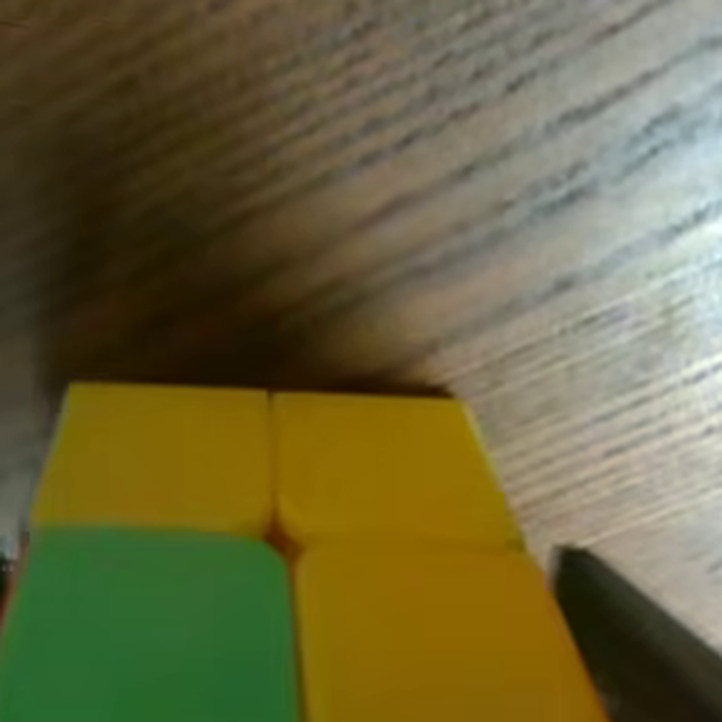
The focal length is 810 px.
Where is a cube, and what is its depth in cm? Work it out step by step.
Location: (159, 463)
Edge pixels: (50, 455), (269, 463)
Span in the image = sqrt((269 - 50)^2 + (463 - 455)^2) = 219 px
Physical span: about 2.3 cm
Distance from the camera = focal length * physical span / span in the image = 810 * 2.3 / 219 = 8.5 cm
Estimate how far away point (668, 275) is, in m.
0.093
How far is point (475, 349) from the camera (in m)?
0.098
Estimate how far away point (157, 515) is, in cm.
7.7
